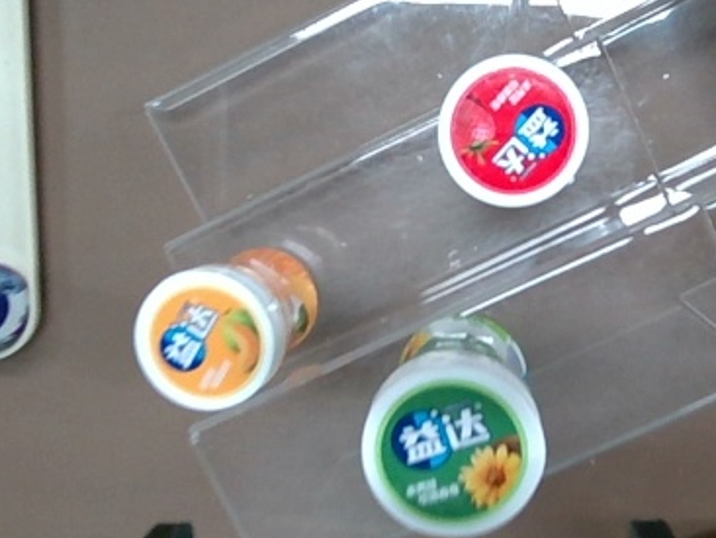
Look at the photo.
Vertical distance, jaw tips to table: 29.9 cm
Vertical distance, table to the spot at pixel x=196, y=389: 16.7 cm
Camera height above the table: 44.5 cm
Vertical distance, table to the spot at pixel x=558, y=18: 0.0 cm
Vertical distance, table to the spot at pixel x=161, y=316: 16.8 cm
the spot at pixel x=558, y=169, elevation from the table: 16.6 cm
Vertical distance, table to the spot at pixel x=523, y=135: 16.7 cm
